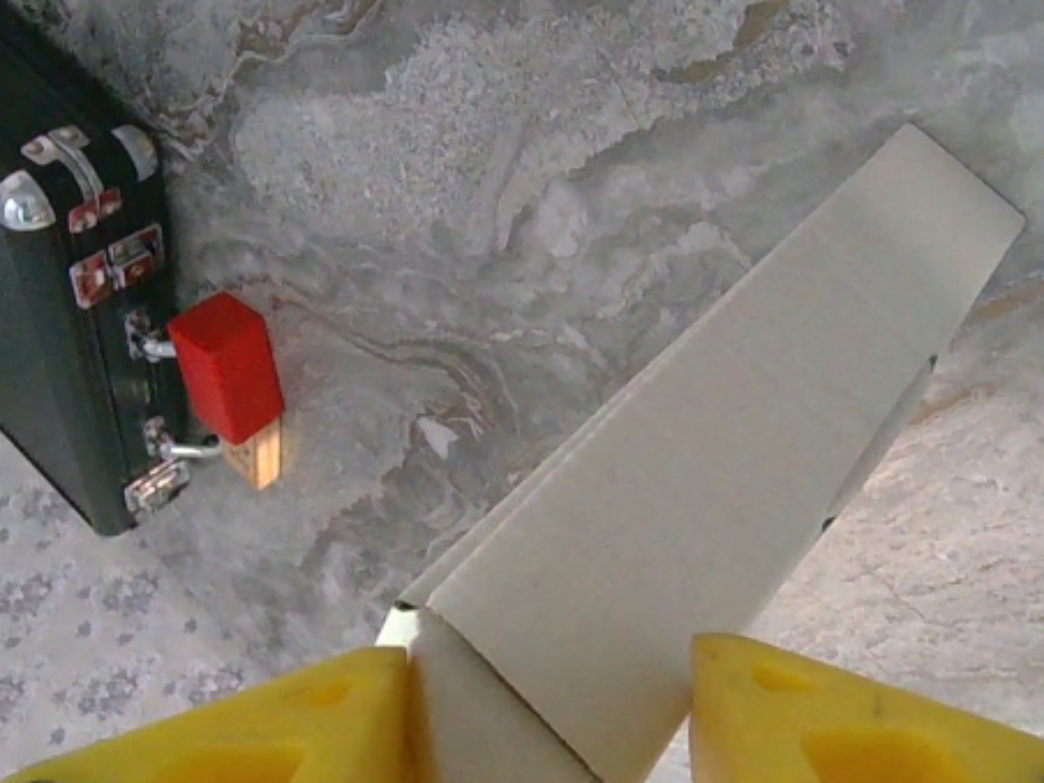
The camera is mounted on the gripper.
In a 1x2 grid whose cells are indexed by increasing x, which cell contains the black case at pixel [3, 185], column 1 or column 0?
Column 0
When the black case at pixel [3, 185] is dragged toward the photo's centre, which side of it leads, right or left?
Right
